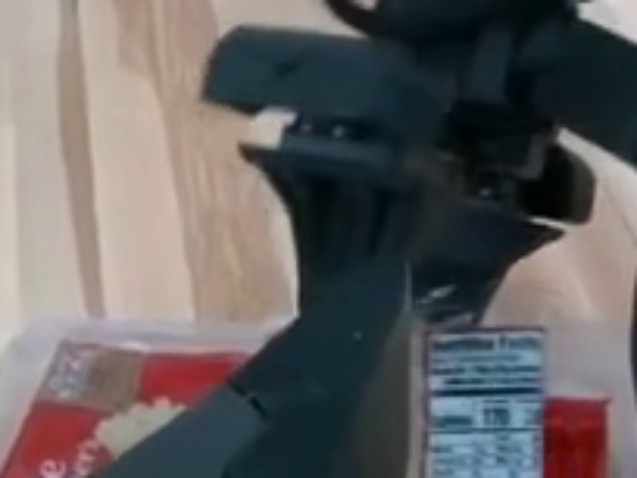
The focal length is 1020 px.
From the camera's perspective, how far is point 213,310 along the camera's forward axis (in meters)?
0.501

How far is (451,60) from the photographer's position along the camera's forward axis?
31.1 centimetres

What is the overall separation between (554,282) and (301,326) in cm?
39.6

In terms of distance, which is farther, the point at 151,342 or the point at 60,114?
the point at 60,114

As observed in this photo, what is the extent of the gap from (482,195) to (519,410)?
0.076m

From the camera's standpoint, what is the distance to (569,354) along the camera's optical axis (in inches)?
17.29

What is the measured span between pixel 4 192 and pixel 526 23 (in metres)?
0.369

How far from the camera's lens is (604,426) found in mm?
396

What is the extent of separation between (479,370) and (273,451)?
300mm

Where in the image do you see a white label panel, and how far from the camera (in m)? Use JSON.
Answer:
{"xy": [482, 451], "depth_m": 0.346}

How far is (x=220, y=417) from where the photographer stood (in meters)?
0.073

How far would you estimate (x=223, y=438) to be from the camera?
0.227 ft

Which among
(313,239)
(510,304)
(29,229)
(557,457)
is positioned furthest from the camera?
(29,229)

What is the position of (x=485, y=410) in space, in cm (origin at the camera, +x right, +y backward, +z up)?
(5.8, -35.1, -5.8)

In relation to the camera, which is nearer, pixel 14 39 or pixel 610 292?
pixel 610 292

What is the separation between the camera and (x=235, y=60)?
298 mm

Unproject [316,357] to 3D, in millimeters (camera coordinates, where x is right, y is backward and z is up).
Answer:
(0, -82, -9)

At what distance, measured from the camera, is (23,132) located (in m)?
0.616
